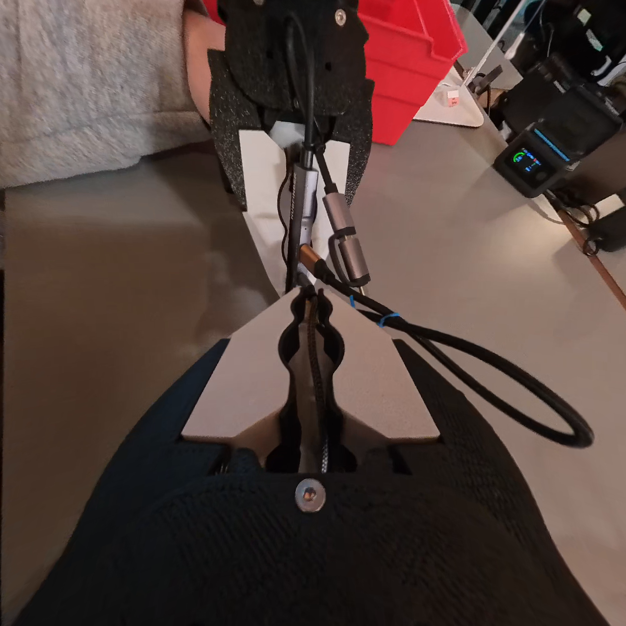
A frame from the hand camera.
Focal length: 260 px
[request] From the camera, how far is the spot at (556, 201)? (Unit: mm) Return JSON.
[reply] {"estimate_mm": 358}
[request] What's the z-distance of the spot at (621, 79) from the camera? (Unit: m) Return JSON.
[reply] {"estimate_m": 2.438}
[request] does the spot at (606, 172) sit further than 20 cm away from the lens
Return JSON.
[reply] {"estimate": true}
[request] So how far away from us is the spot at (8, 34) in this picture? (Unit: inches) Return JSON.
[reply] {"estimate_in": 5.9}
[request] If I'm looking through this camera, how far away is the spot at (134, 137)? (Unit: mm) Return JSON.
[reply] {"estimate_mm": 195}
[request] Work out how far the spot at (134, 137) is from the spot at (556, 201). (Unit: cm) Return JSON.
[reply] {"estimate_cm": 49.3}
